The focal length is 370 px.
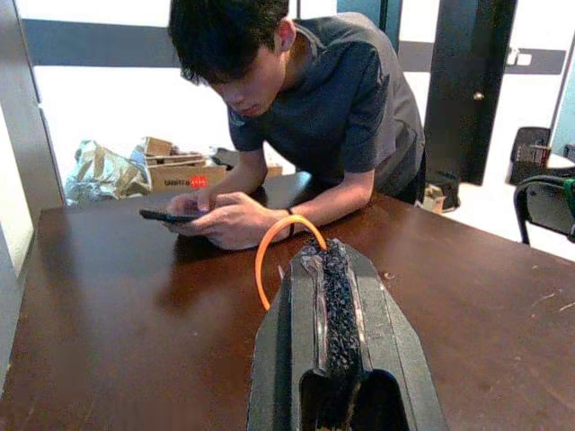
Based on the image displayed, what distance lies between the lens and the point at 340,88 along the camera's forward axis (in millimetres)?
648

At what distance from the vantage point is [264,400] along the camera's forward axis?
64 mm

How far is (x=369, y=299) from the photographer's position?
8.1 cm

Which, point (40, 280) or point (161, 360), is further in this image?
point (40, 280)

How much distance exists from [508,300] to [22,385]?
46.7 cm

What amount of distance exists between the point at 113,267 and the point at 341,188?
40.4 centimetres

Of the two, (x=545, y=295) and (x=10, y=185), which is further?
(x=10, y=185)

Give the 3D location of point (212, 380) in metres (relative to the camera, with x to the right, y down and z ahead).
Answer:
(-0.059, 0.138, 0.291)

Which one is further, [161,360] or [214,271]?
[214,271]

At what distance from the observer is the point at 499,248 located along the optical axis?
522 millimetres

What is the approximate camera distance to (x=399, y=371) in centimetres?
6.6

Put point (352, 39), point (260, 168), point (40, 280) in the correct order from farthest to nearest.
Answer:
1. point (260, 168)
2. point (352, 39)
3. point (40, 280)

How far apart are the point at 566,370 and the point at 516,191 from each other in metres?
0.77

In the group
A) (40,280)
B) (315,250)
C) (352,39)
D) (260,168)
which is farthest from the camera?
(260,168)

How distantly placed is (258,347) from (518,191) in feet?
3.47

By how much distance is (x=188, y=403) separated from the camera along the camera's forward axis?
0.882ft

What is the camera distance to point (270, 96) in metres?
0.60

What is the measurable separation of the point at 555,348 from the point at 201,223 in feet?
1.37

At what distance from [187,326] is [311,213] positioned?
302 mm

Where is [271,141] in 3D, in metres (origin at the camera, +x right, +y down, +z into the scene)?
(-0.031, -0.155, 0.814)

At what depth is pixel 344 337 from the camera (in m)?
0.07

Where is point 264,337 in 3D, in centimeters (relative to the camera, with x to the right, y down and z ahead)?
(-0.4, 2.7, 7.7)

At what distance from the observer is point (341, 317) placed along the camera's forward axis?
3.00 inches
